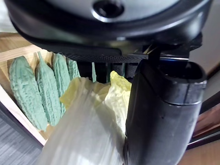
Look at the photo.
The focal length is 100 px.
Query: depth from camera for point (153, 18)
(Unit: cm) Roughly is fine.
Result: It's 4cm away.
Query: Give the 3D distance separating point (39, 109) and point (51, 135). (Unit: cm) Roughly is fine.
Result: Roughly 30cm.
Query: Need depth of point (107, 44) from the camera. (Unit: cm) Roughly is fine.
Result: Estimated at 5cm.
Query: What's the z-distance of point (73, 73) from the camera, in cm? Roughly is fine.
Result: Roughly 35cm.
